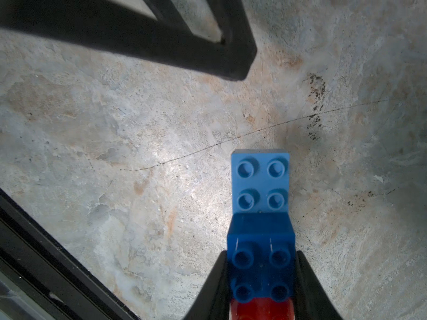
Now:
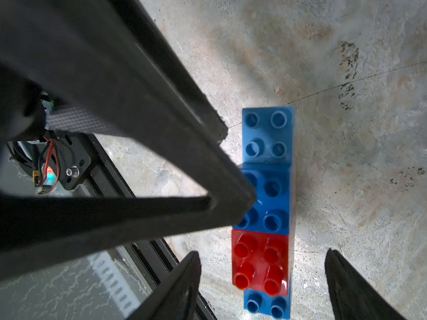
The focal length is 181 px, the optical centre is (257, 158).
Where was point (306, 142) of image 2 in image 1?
hidden
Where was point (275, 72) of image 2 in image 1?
[245, 96]
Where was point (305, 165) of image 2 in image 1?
hidden
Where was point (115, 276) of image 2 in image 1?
out of view
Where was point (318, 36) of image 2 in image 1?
[288, 65]
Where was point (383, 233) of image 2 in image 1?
[341, 247]
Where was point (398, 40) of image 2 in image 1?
[357, 80]
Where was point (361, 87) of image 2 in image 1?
[326, 120]
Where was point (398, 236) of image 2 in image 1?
[352, 248]
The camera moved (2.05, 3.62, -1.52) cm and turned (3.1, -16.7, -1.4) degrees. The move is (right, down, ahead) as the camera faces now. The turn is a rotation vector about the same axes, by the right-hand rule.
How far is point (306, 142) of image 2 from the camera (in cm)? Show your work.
In image 1: hidden, so can't triangulate
Estimated depth ≈ 17.9 cm
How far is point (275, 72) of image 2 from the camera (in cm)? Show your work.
In image 1: (245, 96)
Lens distortion: small, but non-square pixels can throw off triangulation
Estimated depth ≈ 18.0 cm
